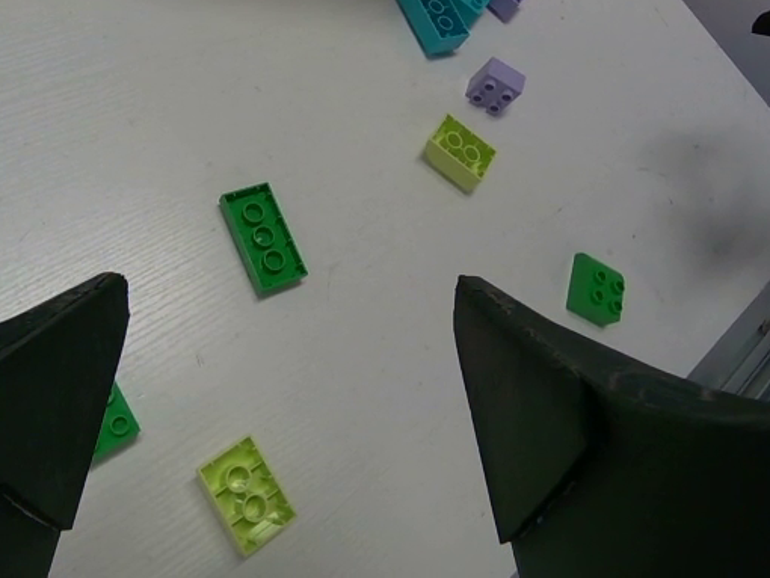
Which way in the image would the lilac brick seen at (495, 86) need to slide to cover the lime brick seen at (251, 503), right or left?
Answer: Left
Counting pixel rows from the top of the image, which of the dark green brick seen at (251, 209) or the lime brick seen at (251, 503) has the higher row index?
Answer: The lime brick
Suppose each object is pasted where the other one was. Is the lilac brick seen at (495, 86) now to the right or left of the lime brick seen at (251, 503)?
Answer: Left
